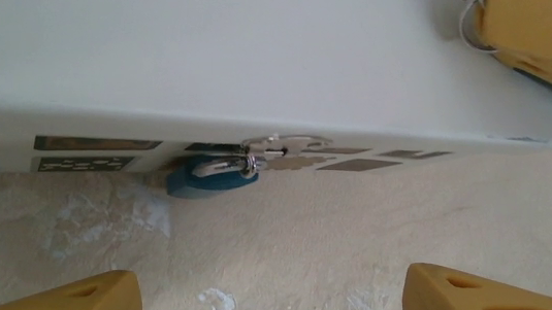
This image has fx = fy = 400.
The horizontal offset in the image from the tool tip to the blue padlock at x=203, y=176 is 2 centimeters left.
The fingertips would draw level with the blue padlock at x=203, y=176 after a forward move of 2 centimeters.
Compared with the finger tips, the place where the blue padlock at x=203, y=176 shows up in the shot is higher.
